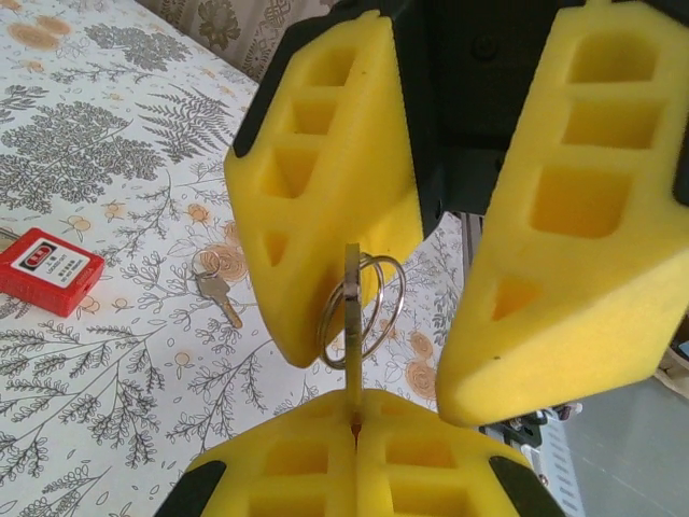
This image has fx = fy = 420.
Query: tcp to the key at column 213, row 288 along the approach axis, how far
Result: 8.2 in
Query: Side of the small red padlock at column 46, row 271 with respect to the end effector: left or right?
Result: left
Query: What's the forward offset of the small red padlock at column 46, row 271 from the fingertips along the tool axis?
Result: 5.6 in
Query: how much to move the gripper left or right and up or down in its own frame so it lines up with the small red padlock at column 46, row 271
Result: left by 7.0 in / down by 1.6 in
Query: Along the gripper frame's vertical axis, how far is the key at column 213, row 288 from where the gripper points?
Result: down by 3.4 in
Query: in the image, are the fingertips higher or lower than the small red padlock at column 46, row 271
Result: lower
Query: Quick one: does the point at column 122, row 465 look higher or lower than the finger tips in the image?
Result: lower
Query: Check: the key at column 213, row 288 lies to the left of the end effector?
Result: yep
